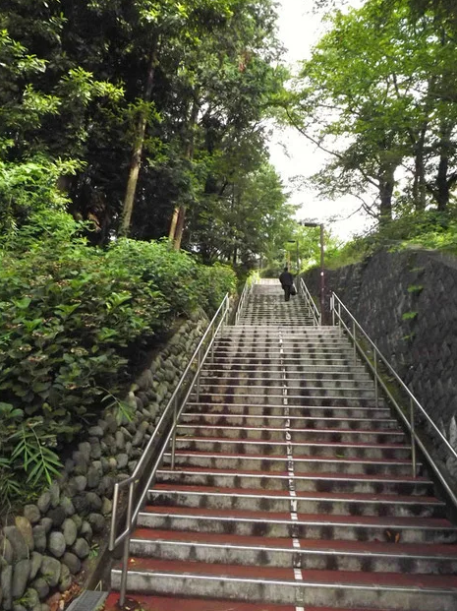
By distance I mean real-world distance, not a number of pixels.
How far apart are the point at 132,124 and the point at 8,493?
8245mm

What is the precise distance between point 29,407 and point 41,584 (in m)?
1.24

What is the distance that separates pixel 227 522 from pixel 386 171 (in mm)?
11158

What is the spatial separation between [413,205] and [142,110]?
756 centimetres

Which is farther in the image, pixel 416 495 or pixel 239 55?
pixel 239 55

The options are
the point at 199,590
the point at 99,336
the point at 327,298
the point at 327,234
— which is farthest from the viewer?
the point at 327,234

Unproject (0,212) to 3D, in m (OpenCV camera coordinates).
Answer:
(-3.29, -1.35, 5.68)

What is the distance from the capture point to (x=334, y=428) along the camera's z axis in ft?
17.5

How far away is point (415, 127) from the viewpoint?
10543 millimetres

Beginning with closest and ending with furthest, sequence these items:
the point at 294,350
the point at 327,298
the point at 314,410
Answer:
the point at 314,410
the point at 294,350
the point at 327,298

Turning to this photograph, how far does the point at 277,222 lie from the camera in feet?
67.3

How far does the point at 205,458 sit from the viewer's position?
178 inches

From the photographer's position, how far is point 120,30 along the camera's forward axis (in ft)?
28.5

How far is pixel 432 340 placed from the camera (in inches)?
212

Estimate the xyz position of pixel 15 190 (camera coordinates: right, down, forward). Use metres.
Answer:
(-3.14, -1.69, 5.79)

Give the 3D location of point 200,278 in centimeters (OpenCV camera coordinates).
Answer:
(-64, -62, 920)

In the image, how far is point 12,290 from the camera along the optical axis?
3602 mm

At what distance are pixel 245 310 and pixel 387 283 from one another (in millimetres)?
7640

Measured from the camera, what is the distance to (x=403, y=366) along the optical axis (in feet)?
19.7

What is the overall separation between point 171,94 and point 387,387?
31.0ft

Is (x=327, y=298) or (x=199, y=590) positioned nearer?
(x=199, y=590)

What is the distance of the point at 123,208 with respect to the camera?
9.37 metres
